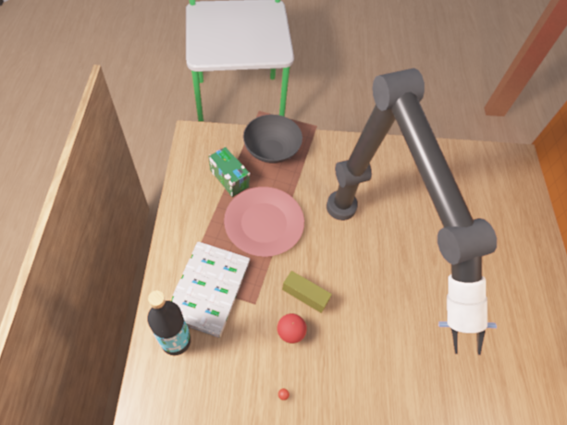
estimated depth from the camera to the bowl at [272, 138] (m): 1.50
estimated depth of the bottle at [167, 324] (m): 0.97
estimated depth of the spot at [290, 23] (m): 2.75
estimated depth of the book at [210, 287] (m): 1.21
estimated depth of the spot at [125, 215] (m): 1.70
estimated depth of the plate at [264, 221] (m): 1.35
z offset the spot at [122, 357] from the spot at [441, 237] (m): 0.85
